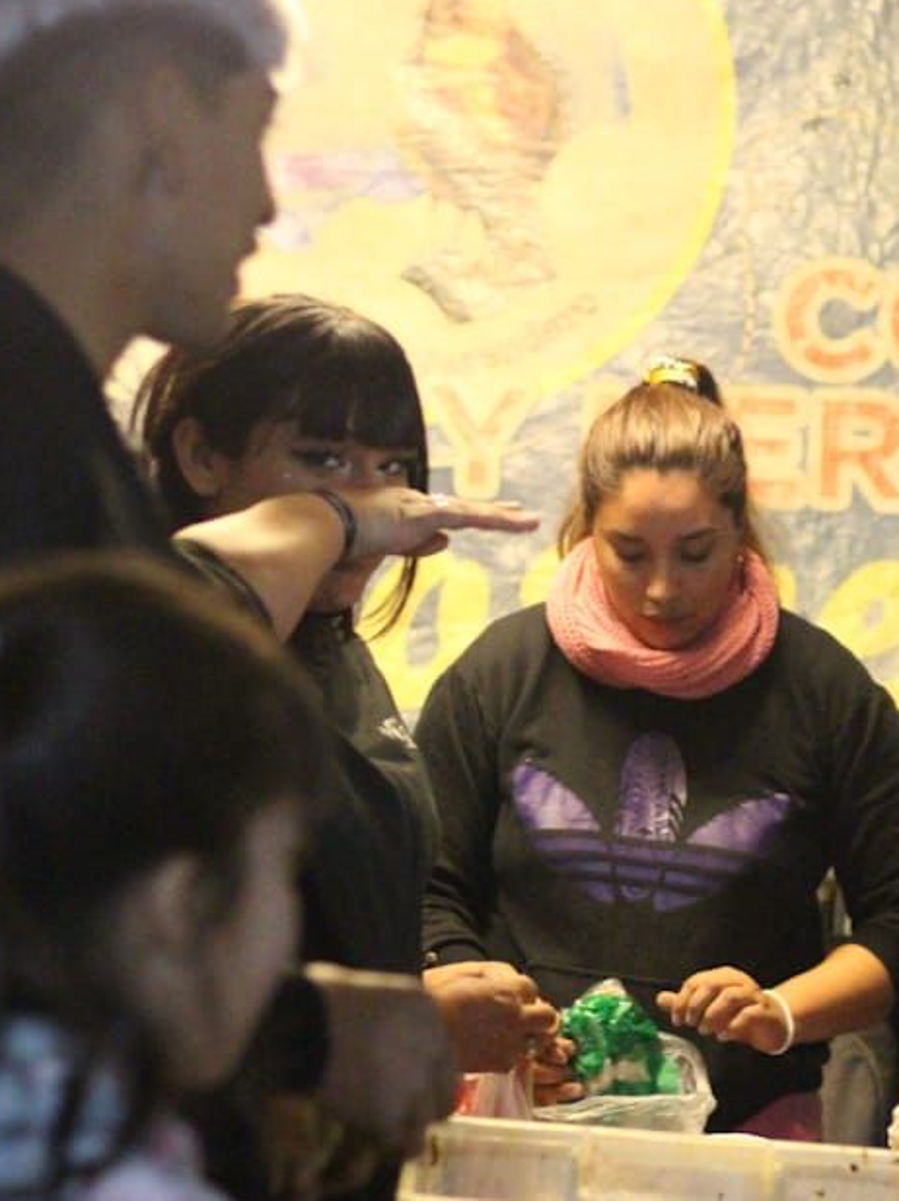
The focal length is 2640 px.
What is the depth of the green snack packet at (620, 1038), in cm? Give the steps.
Opposite edges: (566, 1008), (681, 1090)
Real span: about 17.6 cm
Span in the image = sqrt((681 - 566)^2 + (1090 - 1008)^2) = 141 px
Depth = focal length * real span / span in the image = 2640 * 17.6 / 141 = 329.5 cm
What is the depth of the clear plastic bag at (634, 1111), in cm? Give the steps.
Opposite edges: (532, 1109), (707, 1123)
Real span: about 21.5 cm
Span in the image = sqrt((707 - 532)^2 + (1123 - 1109)^2) = 176 px
Depth = focal length * real span / span in the image = 2640 * 21.5 / 176 = 322.5 cm
